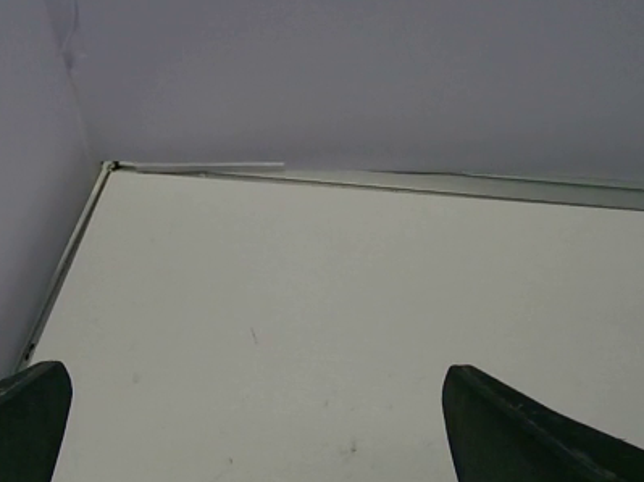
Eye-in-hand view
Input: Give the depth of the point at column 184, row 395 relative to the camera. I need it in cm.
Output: 51.4 cm
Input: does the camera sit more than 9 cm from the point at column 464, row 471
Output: yes
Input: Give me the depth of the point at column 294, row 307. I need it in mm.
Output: 574 mm
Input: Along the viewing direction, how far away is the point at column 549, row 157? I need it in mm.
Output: 667 mm
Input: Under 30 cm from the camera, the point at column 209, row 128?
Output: no
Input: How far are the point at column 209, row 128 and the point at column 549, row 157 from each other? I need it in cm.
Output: 35.4 cm
